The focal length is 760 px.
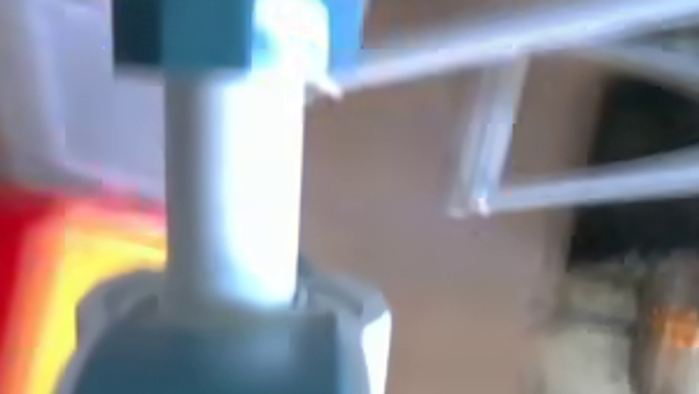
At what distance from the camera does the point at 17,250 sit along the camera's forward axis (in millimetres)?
208

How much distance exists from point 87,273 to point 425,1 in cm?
43.7

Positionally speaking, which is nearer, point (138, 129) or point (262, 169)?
point (262, 169)

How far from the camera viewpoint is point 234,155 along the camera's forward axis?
0.07 m

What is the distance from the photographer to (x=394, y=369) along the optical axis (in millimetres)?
658

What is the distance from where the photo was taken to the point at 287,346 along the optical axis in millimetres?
69

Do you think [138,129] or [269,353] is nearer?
[269,353]

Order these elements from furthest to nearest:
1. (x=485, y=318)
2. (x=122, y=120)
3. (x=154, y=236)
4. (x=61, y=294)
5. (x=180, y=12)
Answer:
(x=485, y=318)
(x=122, y=120)
(x=154, y=236)
(x=61, y=294)
(x=180, y=12)

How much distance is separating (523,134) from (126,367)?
86.9 cm

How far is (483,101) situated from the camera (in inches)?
30.08

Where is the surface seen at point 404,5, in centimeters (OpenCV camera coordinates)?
(3.6, -13.6, 56.8)

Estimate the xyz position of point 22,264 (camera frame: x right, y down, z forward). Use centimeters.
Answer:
(-9.4, 1.9, 20.5)

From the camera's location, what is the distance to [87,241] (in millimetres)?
222

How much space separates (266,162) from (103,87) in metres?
0.25

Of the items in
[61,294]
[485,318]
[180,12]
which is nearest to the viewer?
[180,12]

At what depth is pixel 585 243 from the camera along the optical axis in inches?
45.70

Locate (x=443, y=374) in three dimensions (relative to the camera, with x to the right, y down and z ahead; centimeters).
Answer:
(9.2, 17.9, 78.4)

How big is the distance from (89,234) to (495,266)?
0.72m

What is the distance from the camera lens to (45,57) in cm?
27.2

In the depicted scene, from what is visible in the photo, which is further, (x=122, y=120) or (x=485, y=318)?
(x=485, y=318)

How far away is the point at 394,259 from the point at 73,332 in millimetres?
421

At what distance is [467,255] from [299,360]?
0.73 metres

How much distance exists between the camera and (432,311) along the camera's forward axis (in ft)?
2.36
